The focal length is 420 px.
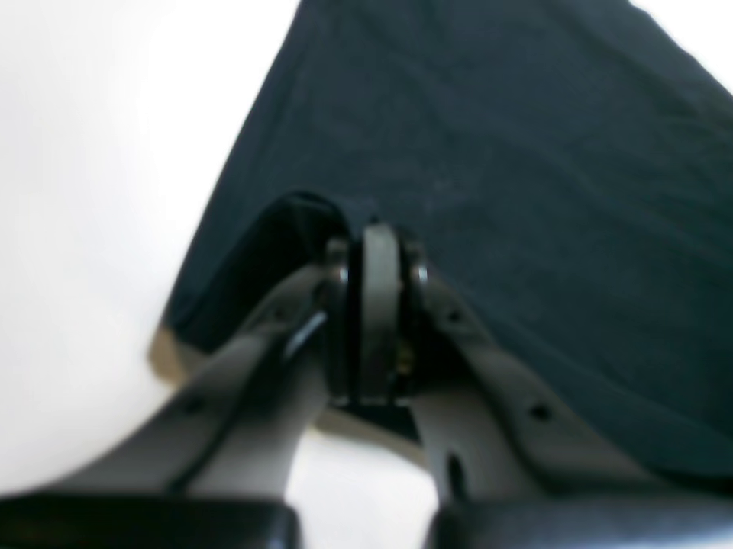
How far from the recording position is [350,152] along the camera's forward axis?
206 mm

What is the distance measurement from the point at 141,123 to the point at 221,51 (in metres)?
0.05

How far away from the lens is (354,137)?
0.686 ft

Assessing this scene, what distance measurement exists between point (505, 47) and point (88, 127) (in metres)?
0.24

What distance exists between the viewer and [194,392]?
0.07m

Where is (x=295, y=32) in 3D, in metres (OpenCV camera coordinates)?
(-0.036, -0.121, 0.207)

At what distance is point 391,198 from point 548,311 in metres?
0.11

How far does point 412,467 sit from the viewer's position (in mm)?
196

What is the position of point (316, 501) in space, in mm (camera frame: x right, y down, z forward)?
(-22, 99, 180)

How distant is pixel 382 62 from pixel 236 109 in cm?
8.9

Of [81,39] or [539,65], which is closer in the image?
[81,39]

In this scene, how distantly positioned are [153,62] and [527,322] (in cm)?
21.7

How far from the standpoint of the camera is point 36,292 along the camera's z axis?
15.0 centimetres

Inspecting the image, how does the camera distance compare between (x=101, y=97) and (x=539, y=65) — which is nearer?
(x=101, y=97)

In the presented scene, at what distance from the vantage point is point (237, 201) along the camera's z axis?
18.1cm

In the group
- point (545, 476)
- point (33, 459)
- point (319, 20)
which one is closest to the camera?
point (545, 476)

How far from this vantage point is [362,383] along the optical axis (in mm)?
102

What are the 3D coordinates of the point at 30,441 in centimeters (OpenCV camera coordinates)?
(-11.7, 5.9, 14.2)

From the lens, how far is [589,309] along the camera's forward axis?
0.782 feet

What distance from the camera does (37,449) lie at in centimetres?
14.3

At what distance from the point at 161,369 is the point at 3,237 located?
0.07 m

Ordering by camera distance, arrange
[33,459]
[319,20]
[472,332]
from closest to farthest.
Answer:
[472,332]
[33,459]
[319,20]

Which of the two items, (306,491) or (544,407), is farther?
(306,491)
